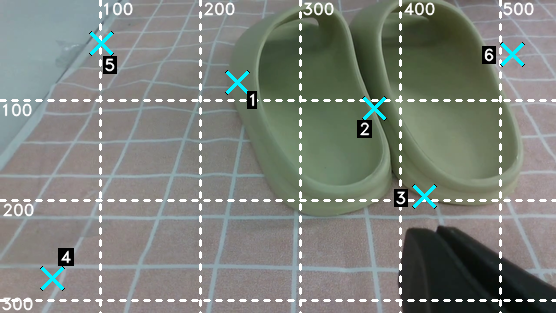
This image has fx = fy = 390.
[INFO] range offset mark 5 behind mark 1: 137 millimeters.
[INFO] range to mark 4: 250 millimeters.
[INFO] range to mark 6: 397 millimeters.
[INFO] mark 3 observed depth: 276 millimeters.
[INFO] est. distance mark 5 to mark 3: 408 millimeters.
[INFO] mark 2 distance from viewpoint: 294 millimeters.
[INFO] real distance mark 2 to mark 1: 119 millimeters.
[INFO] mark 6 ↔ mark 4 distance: 445 millimeters.
